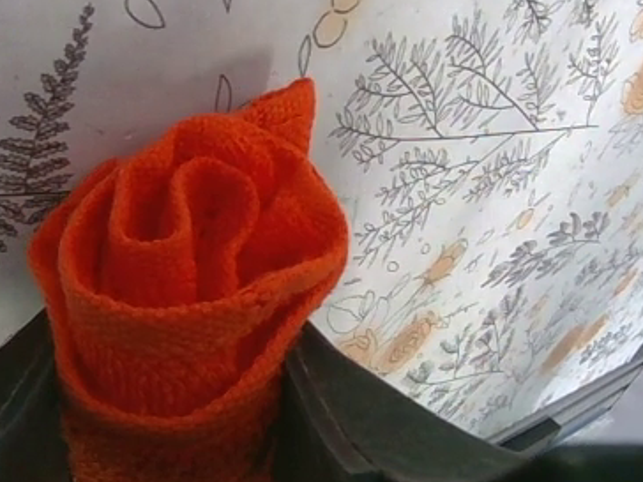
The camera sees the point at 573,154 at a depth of 29 cm.
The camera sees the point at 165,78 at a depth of 13 cm.
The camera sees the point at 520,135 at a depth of 25 cm.
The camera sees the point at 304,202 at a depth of 12 cm.
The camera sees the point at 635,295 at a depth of 54 cm.
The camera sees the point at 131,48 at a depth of 12 cm.
